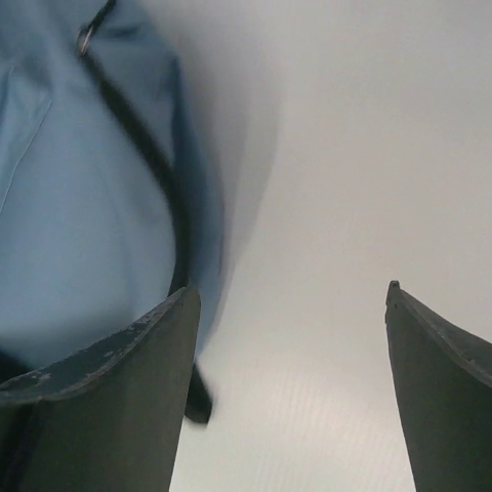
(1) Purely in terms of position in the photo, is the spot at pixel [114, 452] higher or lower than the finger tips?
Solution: lower
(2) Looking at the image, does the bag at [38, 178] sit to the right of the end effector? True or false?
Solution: false
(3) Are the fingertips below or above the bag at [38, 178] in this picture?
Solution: below
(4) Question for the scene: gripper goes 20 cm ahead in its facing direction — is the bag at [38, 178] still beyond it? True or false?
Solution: false
